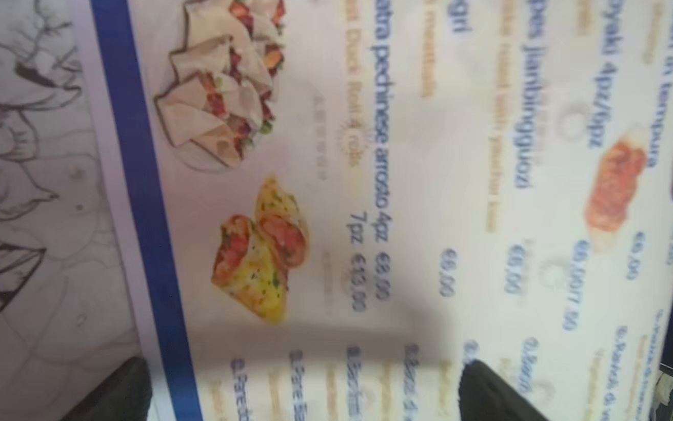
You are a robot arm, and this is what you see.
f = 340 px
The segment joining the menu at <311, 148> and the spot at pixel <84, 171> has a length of fifty-three millimetres.
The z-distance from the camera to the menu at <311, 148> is eighty-six millimetres.
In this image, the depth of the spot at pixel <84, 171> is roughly seventy-five millimetres.
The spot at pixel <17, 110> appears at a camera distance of sixty-five millimetres.
